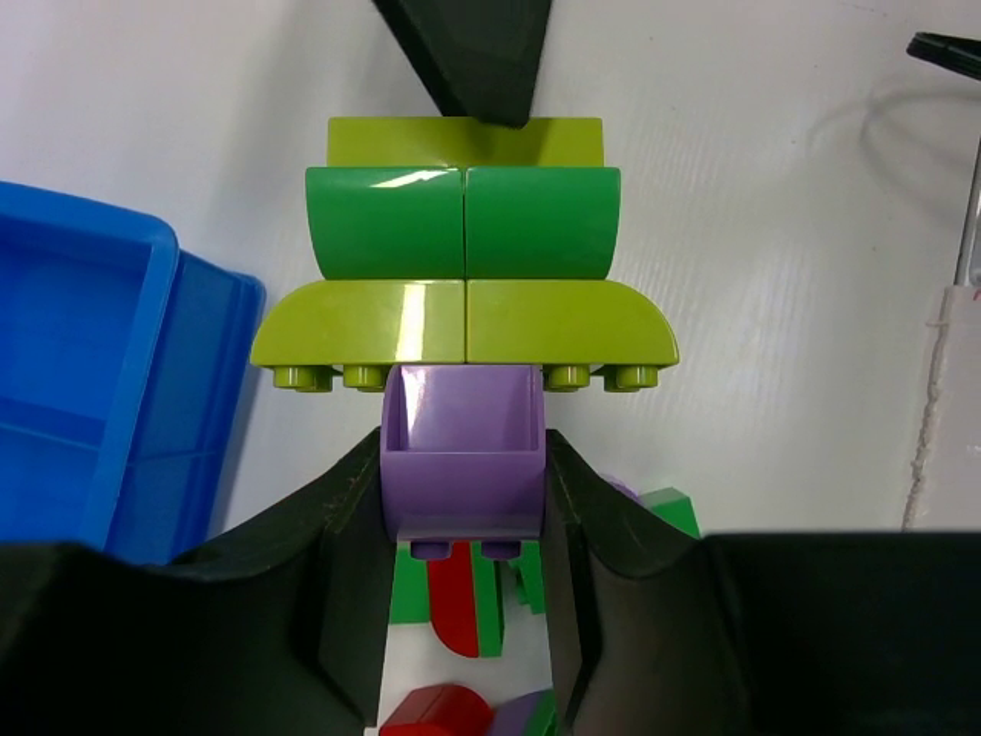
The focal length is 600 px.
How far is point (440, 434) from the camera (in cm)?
12.7
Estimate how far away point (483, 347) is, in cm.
12.8
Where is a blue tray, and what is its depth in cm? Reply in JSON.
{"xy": [134, 410], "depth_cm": 21.2}
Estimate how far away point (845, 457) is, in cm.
27.5
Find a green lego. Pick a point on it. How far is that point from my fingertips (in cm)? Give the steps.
Where the fingertips would meet: pixel (469, 443), depth ≈ 14.9 cm
Green lego: pixel (537, 223), depth ≈ 12.5 cm
Forward = object depth - fingertip depth = 12.5 - 14.9 = -2.4 cm
Right of the fingertips ≈ 1.5 cm
Down from the fingertips ≈ -4.9 cm
Total distance = √(forward² + right² + down²) = √((-2.4)² + 1.5² + (-4.9)²) = 5.7 cm
